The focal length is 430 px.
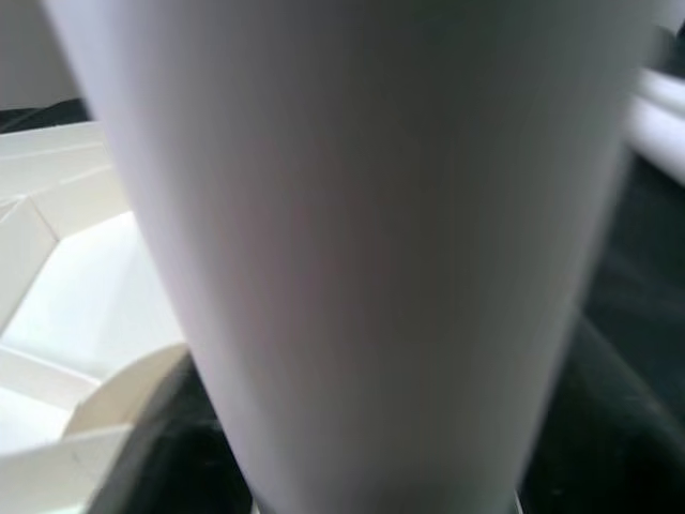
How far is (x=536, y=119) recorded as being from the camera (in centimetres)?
4.5

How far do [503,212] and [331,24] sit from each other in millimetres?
26

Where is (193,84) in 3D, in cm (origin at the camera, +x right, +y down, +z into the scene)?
(-1.5, -1.6, 4.1)

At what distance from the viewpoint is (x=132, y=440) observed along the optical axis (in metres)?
0.063

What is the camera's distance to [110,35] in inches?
1.66

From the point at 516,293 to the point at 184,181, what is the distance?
0.041 meters

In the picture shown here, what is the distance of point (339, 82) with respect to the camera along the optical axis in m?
0.040

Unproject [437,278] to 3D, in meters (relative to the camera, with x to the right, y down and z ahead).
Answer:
(0.010, 0.003, 0.049)

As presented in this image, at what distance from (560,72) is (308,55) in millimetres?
26

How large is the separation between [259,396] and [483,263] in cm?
3.5

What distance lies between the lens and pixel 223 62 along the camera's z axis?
4.0 cm

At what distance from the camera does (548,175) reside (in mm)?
49

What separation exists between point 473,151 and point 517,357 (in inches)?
1.18

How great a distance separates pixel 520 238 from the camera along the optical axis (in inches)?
1.97

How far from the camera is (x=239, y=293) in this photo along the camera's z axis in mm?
52

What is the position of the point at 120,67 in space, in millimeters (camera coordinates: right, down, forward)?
(-23, -19, 44)

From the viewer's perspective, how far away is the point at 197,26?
39mm
